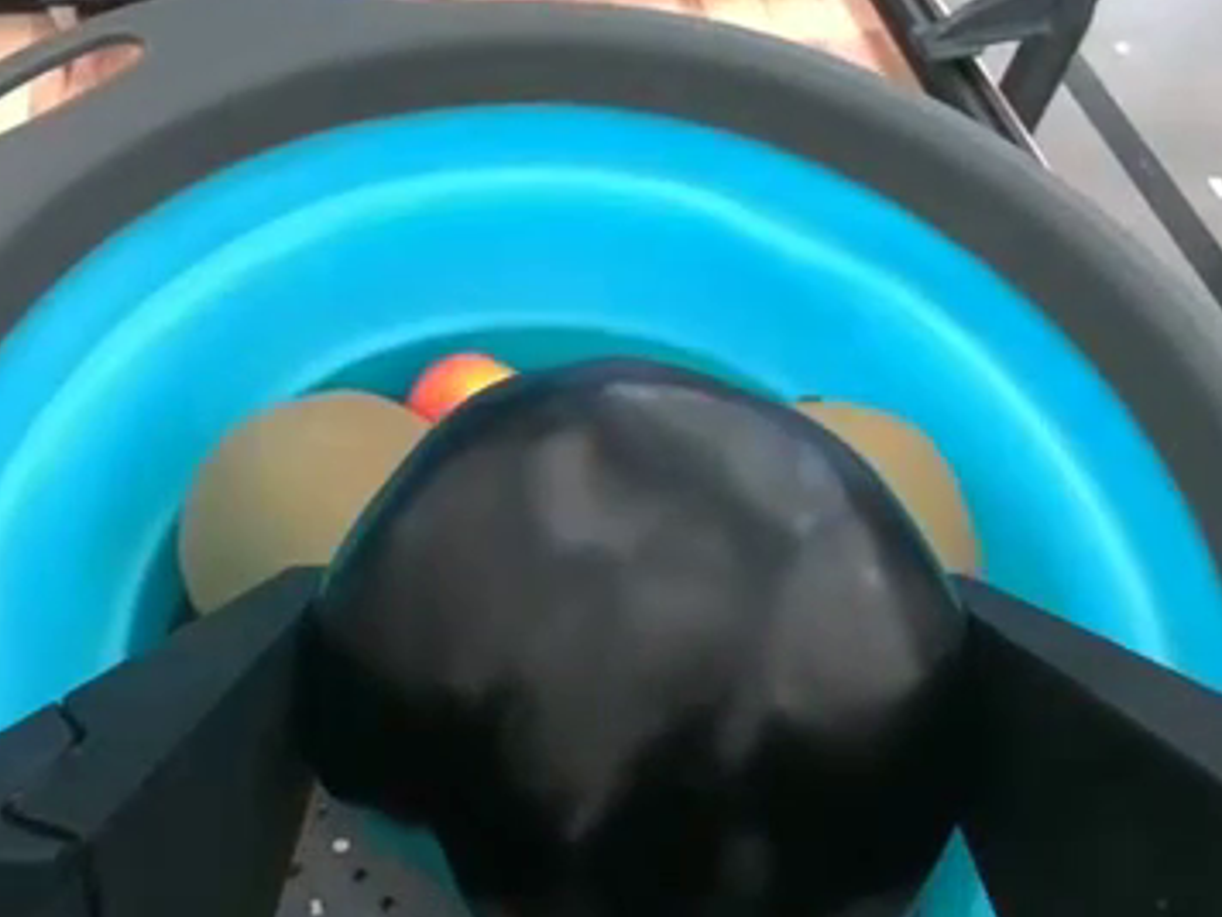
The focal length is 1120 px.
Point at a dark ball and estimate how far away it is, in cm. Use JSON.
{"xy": [636, 633], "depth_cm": 8.1}
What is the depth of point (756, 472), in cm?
8.8
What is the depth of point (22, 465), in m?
0.161
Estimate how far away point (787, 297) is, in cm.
20.7
